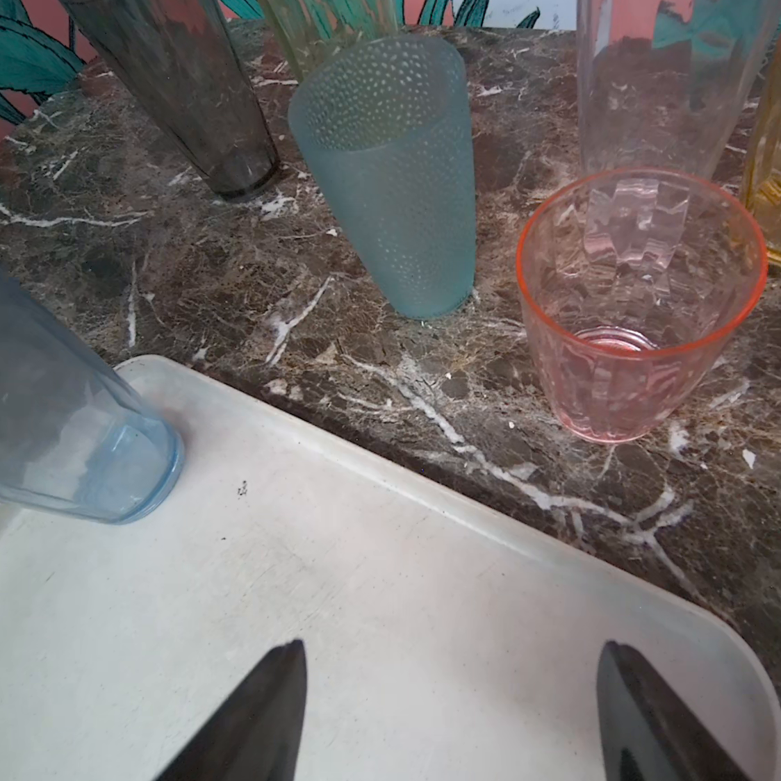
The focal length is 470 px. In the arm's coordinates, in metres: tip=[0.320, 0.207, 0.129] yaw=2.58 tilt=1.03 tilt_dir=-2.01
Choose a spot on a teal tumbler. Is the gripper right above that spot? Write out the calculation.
Teal tumbler: pixel (381, 108)
Going straight down, the gripper lands at: (496, 692)
Error right in the picture: about -0.032 m
Error up in the picture: about 0.230 m
Picture right, in the arm's axes = (cos(yaw), sin(yaw)) = (cos(2.58), sin(2.58)) = (-0.846, 0.533)
Picture up, in the arm's axes = (-sin(yaw), cos(yaw)) = (-0.533, -0.846)
Move = error right * picture right + error up * picture up = -0.032 * (-0.846, 0.533) + 0.230 * (-0.533, -0.846) = (-0.096, -0.212) m
Goal = tip + move = (0.320, 0.207) + (-0.096, -0.212) = (0.224, -0.005) m
Length of the move = sqrt((-0.096)^2 + (-0.212)^2) = 0.233 m
Lined up (within 0.02 m)? 0.233 >= 0.02, so no
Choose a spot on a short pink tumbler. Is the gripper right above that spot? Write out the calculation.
Short pink tumbler: pixel (640, 247)
Going straight down, the gripper lands at: (496, 692)
Error right in the picture: about 0.080 m
Error up in the picture: about 0.155 m
Picture right, in the arm's axes = (cos(yaw), sin(yaw)) = (cos(2.58), sin(2.58)) = (-0.846, 0.533)
Picture up, in the arm's axes = (-sin(yaw), cos(yaw)) = (-0.533, -0.846)
Move = error right * picture right + error up * picture up = 0.080 * (-0.846, 0.533) + 0.155 * (-0.533, -0.846) = (-0.150, -0.088) m
Goal = tip + move = (0.320, 0.207) + (-0.150, -0.088) = (0.170, 0.119) m
Length of the move = sqrt((-0.150)^2 + (-0.088)^2) = 0.174 m
Lined up (within 0.02 m)? 0.174 >= 0.02, so no
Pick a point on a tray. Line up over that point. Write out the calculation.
Tray: pixel (80, 636)
Going straight down, the gripper lands at: (496, 692)
Error right in the picture: about -0.205 m
Error up in the picture: about 0.025 m
Picture right, in the arm's axes = (cos(yaw), sin(yaw)) = (cos(2.58), sin(2.58)) = (-0.846, 0.533)
Picture up, in the arm's axes = (-sin(yaw), cos(yaw)) = (-0.533, -0.846)
Move = error right * picture right + error up * picture up = -0.205 * (-0.846, 0.533) + 0.025 * (-0.533, -0.846) = (0.160, -0.130) m
Goal = tip + move = (0.320, 0.207) + (0.160, -0.130) = (0.480, 0.077) m
Length of the move = sqrt(0.160^2 + (-0.130)^2) = 0.206 m
Lined up before the move (within 0.02 m)? 0.206 >= 0.02, so no
